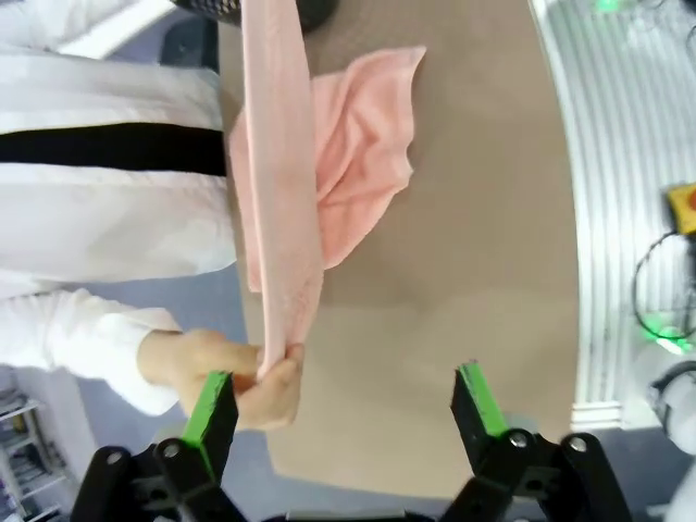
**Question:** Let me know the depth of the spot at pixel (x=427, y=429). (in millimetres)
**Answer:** 639 millimetres

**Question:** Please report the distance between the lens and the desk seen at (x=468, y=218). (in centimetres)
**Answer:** 57.2 centimetres

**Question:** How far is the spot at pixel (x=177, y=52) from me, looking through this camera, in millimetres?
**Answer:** 1340 millimetres

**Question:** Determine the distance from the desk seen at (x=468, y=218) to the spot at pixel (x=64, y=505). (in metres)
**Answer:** 5.913 metres

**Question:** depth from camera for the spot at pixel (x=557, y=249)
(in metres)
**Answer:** 0.526 metres

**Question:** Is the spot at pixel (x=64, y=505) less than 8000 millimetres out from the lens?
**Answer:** yes

